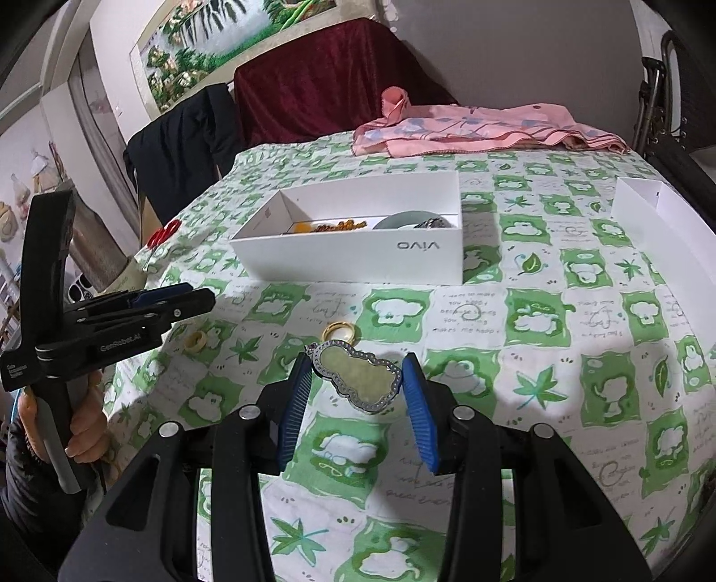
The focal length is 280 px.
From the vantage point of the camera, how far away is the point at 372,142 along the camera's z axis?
432mm

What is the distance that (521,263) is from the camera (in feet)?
0.568

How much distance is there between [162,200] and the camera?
81.2cm

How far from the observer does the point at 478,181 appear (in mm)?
273

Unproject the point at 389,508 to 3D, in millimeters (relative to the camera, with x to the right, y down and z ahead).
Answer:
(15, 96, 94)

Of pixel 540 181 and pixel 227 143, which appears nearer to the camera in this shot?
pixel 540 181

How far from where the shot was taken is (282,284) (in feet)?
0.747

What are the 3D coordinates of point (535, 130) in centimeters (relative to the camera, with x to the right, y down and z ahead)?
(30.9, -27.9, 33.3)

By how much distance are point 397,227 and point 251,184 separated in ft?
1.224

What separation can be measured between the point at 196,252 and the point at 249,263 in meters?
0.163

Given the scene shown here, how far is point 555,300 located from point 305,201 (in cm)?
24.8

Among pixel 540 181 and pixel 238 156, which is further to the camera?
pixel 238 156

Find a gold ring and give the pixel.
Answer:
(338, 332)

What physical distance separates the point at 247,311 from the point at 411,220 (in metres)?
0.162

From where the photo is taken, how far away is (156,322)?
0.414ft

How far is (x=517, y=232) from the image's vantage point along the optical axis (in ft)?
0.649

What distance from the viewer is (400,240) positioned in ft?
0.550

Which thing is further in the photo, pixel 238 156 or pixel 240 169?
pixel 238 156
